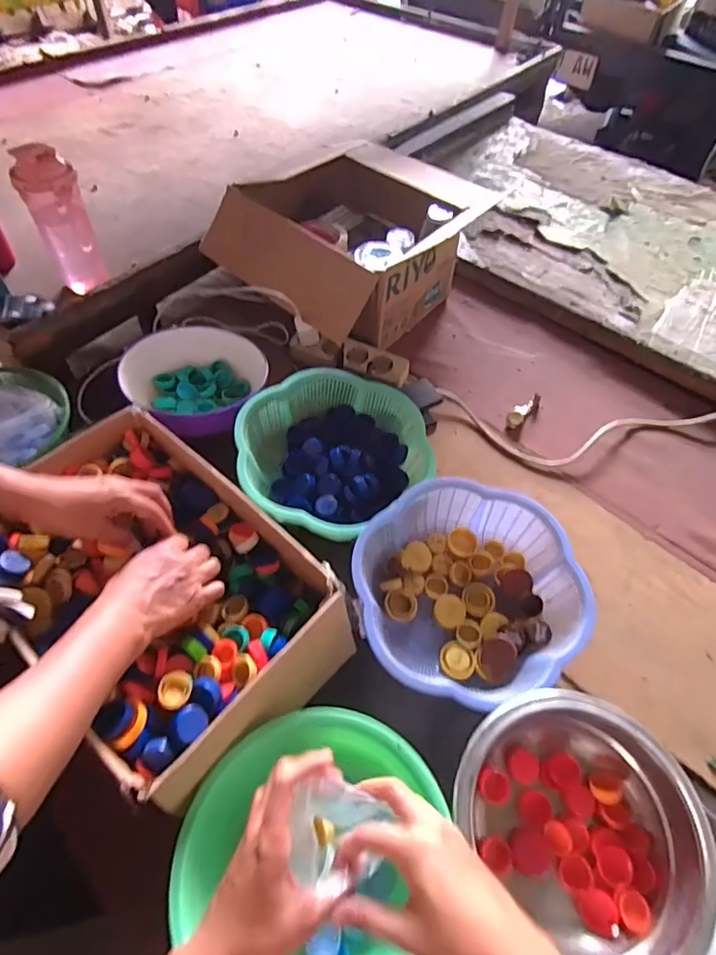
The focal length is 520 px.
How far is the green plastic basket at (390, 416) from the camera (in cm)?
72.7
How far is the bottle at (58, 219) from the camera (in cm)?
80.1
